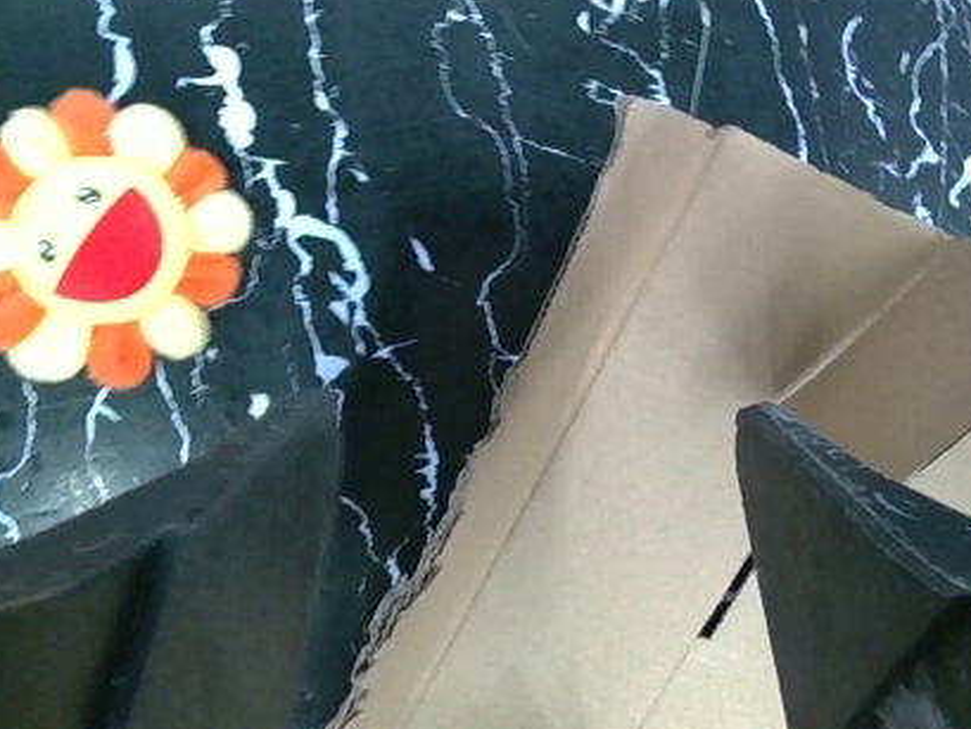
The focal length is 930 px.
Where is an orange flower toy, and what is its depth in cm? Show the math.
Position in the image: (100, 229)
Edge pixels: (23, 110), (154, 352)
Span in the image = √((154 - 23)² + (352 - 110)²) = 275 px
True span ≈ 6.4 cm
Depth = focal length × true span / span in the image = 930 × 6.4 / 275 = 21.6 cm
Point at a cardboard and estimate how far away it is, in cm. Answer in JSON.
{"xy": [580, 644], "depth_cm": 25.5}
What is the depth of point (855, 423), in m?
0.191
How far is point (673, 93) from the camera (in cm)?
28.1
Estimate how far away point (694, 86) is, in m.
0.282
